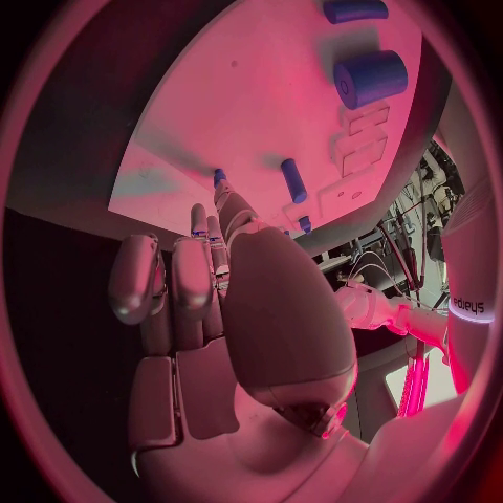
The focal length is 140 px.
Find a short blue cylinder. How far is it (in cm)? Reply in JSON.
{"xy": [296, 186], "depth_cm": 12.6}
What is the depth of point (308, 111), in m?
0.10
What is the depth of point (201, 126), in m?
0.10
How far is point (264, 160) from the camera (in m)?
0.14
